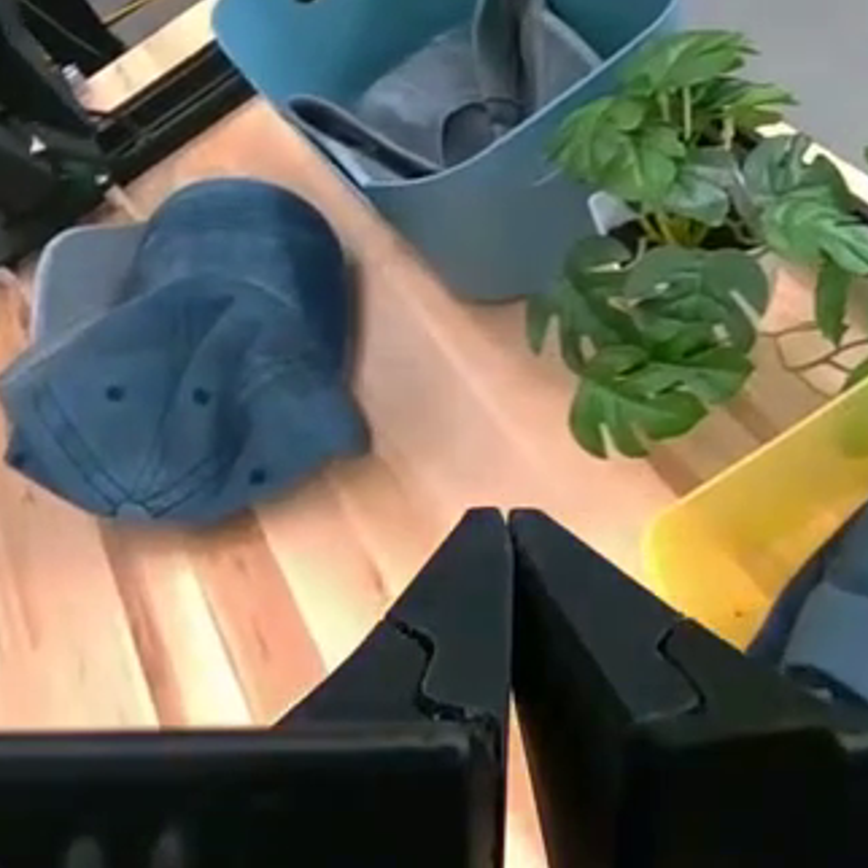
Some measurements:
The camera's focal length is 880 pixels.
[request] x, y, z in m of the hat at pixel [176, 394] relative to the camera (x right, y down, z forward)?
[reply] (-0.139, 0.002, 0.474)
[request] Estimate where the plant is relative to the camera in 3D, returning x, y, z in m with axes x right, y down, z forward.
[reply] (0.087, -0.034, 0.346)
